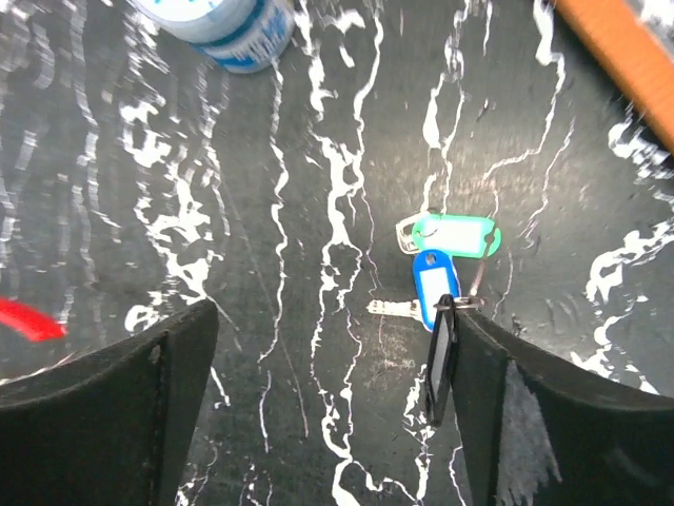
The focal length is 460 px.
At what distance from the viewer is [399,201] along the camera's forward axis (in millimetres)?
264

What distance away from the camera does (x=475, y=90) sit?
9.85 inches

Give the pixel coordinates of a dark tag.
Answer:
[440, 359]

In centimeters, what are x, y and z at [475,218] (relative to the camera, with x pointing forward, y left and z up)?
(25.1, -7.7, 1.9)

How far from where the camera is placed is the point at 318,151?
0.896 ft

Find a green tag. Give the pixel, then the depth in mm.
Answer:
(453,234), 254 mm

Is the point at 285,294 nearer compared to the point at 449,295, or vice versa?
the point at 449,295

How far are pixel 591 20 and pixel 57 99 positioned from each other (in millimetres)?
326

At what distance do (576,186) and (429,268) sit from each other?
0.09 meters

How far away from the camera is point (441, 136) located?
0.26 metres

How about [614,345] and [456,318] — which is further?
[614,345]

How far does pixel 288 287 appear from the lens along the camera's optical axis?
0.28m

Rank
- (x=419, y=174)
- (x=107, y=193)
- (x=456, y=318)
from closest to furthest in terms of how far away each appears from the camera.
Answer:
(x=456, y=318) → (x=419, y=174) → (x=107, y=193)

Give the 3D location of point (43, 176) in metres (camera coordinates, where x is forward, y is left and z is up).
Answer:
(0.319, 0.201, 0.052)

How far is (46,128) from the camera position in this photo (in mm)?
316

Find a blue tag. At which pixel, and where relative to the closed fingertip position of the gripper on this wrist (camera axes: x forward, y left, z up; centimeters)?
(435, 280), offset (10.6, -5.8, 0.3)

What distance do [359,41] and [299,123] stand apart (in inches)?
2.29

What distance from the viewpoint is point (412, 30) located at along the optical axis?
256mm

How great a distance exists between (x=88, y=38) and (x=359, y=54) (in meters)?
0.18

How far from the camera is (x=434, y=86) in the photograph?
0.838 ft
